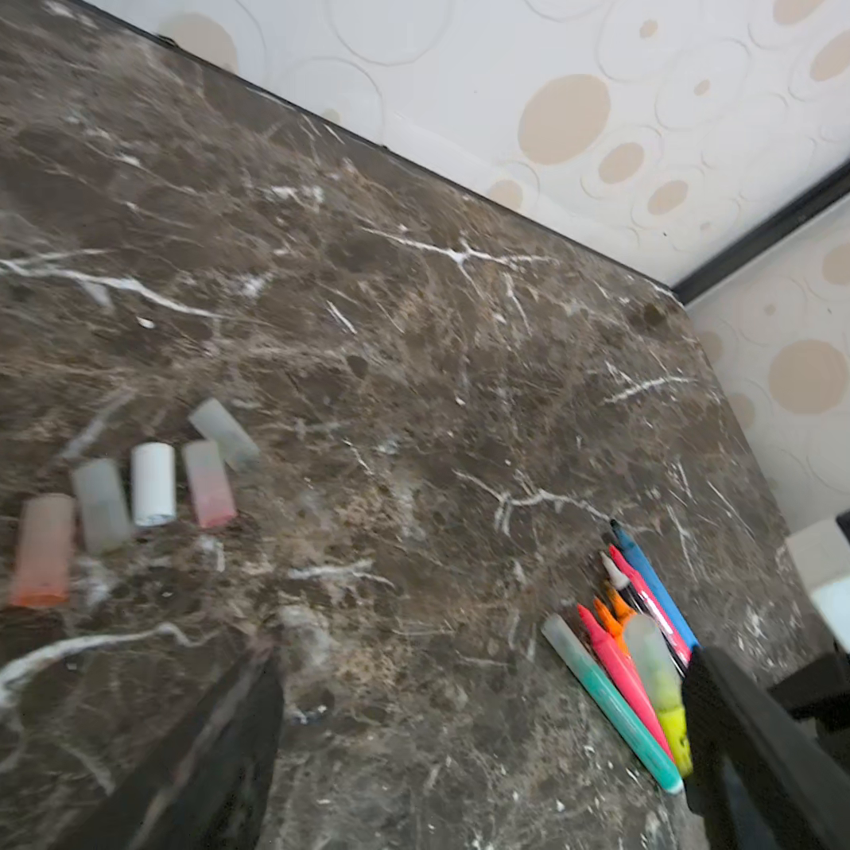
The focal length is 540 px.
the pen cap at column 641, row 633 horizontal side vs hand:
right
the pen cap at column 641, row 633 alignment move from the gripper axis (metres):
right by 0.116 / down by 0.249
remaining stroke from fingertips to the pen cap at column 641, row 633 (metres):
0.207
